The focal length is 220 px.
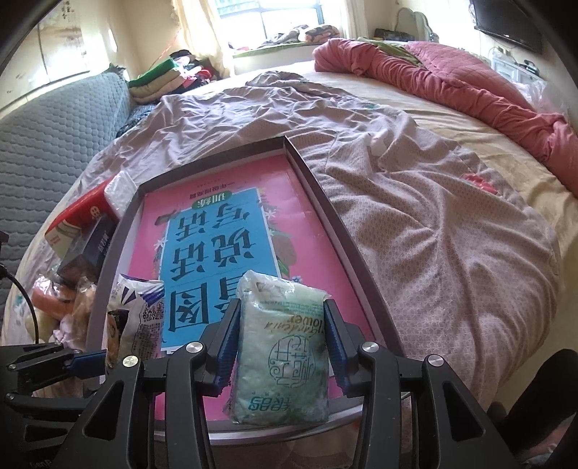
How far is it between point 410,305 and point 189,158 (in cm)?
41.7

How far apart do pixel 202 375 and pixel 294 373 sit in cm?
4.6

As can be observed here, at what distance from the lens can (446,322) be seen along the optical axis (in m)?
0.120

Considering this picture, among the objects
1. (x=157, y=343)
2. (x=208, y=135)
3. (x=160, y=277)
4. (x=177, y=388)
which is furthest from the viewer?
(x=208, y=135)

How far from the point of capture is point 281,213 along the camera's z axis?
0.217m

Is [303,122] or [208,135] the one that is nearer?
[303,122]

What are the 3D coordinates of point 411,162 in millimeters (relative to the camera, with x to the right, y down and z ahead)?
(164, -110, 242)

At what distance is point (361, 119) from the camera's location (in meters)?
0.349

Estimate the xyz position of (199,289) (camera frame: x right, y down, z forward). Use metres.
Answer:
(-0.071, 0.035, 0.176)

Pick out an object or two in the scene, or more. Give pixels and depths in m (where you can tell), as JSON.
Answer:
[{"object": "shallow grey tray", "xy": [327, 202], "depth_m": 0.177}, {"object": "crumpled mauve sheet", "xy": [415, 202], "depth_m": 0.185}, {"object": "pink quilt", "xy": [452, 83]}, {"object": "green soft tissue pack", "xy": [285, 361], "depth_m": 0.096}]

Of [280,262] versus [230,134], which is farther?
[230,134]

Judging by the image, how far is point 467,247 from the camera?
0.509 ft

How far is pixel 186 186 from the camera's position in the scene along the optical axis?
0.282m

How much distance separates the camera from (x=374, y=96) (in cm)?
49.2

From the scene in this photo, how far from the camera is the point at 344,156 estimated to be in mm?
249

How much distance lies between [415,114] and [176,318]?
0.567 meters

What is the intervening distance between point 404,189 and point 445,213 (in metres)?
0.059

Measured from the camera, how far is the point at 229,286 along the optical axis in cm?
17.3
